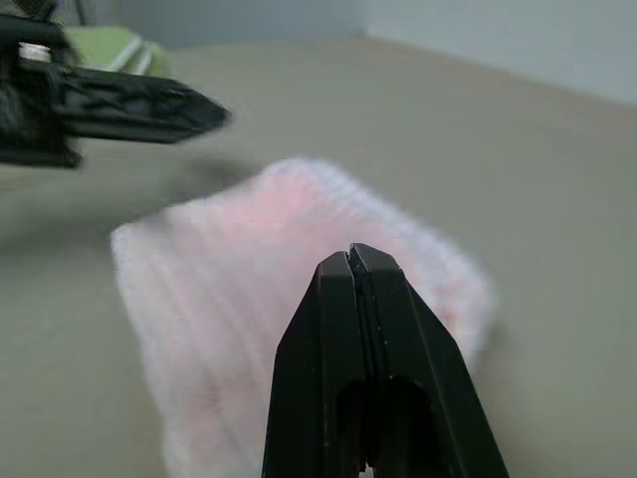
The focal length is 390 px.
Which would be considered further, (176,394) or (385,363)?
(176,394)

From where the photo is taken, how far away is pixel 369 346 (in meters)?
0.064

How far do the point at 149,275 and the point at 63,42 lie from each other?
0.112m

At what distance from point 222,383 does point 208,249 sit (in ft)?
0.285

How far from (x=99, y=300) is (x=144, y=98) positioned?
0.332ft

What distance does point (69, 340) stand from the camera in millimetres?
177

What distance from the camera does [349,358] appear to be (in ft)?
0.199

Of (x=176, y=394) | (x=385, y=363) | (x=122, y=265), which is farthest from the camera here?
(x=122, y=265)

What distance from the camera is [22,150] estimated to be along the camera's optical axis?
170 mm

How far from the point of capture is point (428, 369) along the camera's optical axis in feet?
0.195

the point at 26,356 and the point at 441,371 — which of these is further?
the point at 26,356

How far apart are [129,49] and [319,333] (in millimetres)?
399

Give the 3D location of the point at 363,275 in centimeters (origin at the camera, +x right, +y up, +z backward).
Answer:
(1.0, -0.7, -7.7)

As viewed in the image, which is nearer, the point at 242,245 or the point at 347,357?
the point at 347,357

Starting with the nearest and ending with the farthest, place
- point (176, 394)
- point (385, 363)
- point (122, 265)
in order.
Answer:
1. point (385, 363)
2. point (176, 394)
3. point (122, 265)

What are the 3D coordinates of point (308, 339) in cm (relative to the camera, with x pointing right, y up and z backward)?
(-0.1, -1.7, -6.6)

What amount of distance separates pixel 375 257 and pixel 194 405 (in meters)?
0.108

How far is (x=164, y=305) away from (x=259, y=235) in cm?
7.0

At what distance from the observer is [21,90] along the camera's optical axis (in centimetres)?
16.5

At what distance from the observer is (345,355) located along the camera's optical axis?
6.1 centimetres

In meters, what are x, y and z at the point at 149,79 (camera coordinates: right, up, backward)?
(-0.079, 0.077, -0.189)

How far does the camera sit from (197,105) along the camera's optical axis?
0.196 meters

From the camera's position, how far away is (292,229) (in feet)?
0.790
